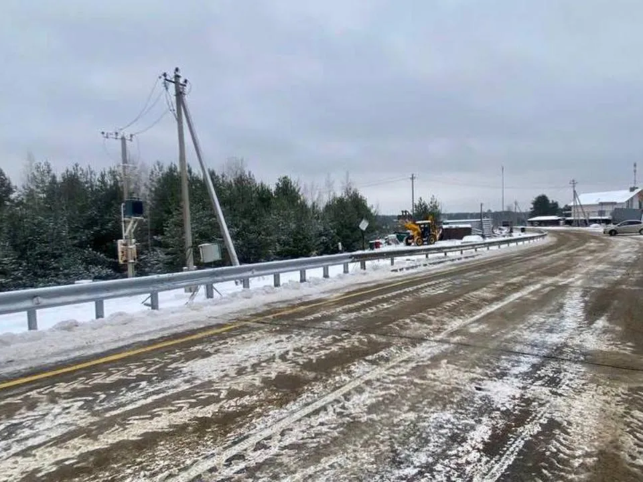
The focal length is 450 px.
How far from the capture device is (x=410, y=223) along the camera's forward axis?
3664 centimetres

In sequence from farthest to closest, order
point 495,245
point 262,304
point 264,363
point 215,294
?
point 495,245 > point 215,294 > point 262,304 > point 264,363

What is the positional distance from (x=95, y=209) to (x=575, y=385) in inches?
1752

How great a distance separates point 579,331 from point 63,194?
52.5m

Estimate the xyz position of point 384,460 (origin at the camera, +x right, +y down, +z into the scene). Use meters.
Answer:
(0.44, 1.52, 3.12)

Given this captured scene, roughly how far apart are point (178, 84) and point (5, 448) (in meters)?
16.1

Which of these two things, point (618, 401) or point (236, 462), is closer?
point (236, 462)

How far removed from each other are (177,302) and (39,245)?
30.5m

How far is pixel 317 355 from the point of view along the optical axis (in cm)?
564

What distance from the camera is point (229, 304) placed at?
977 cm

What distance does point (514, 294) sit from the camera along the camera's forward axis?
998cm

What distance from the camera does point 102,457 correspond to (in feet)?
11.0

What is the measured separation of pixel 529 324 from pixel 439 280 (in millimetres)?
5918

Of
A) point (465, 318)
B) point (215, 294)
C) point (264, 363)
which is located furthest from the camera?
point (215, 294)

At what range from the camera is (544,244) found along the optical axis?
32354mm

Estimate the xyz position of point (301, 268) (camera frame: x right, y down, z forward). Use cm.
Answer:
(-55, 82, 1343)

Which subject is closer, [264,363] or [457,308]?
[264,363]

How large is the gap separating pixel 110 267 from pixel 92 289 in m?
35.6

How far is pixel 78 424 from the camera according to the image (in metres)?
3.94

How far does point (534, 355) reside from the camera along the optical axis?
538cm

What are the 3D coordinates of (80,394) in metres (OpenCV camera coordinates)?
(-2.33, 1.50, 4.64)

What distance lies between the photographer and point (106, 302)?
12358mm

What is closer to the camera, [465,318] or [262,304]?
[465,318]
